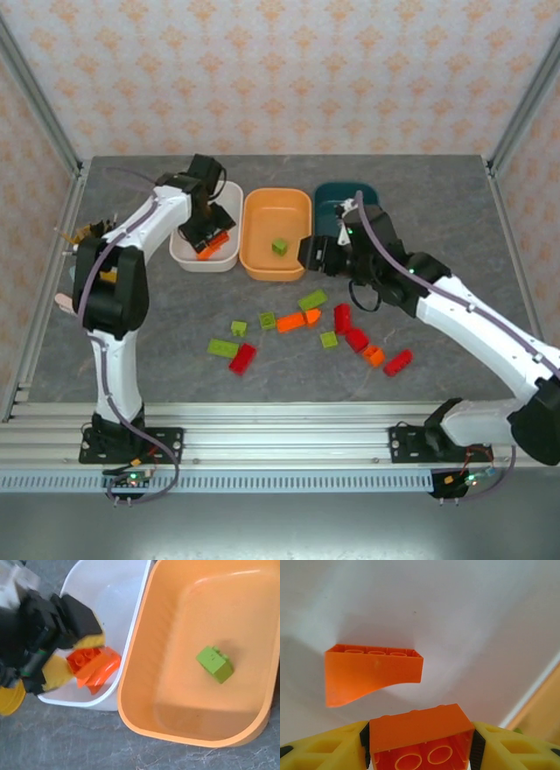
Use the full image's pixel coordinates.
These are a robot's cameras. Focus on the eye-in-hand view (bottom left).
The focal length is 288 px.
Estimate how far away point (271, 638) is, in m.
0.313
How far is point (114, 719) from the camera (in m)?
0.402
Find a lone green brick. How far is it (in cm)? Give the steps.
Position in the image: (214, 664)
Edges: (203, 650), (229, 676)
Size in the image = √((229 - 203)² + (676 - 650)²) = 37 px
Physical size ≈ 4.2 cm
Depth = focal length × physical size / size in the image = 288 × 4.2 / 37 = 32.7 cm
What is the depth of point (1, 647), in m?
0.255
